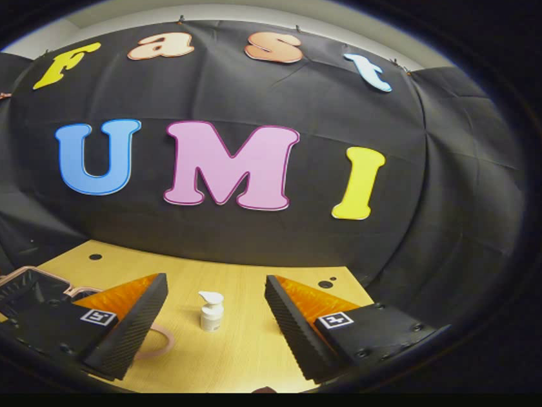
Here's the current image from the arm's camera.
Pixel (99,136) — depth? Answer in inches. 16.5 inches
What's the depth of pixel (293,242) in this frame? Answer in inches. 27.5 inches
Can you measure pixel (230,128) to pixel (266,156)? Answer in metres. 0.141 metres
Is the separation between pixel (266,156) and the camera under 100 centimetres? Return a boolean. true
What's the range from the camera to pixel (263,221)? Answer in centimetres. 64.5 centimetres
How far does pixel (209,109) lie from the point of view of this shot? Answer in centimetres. 49.5 centimetres
